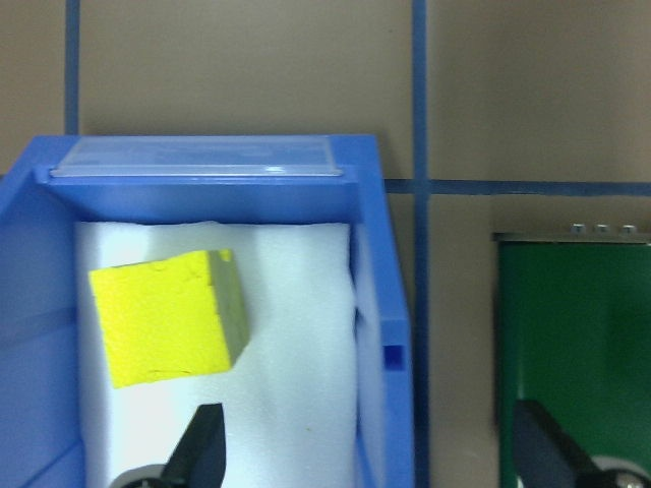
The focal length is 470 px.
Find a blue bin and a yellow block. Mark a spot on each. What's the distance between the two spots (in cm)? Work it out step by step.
Blue bin: at (66, 180), depth ≈ 25.4 cm
Yellow block: at (173, 317), depth ≈ 23.1 cm
Gap across the image ≈ 9.6 cm
Depth gap = 25.4 - 23.1 = 2.3 cm
Straight-line distance = √(gap across the image² + depth gap²) = √(9.6² + 2.3²) = 9.9 cm
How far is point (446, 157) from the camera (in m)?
0.329
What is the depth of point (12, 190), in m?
0.242
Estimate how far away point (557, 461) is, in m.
0.112
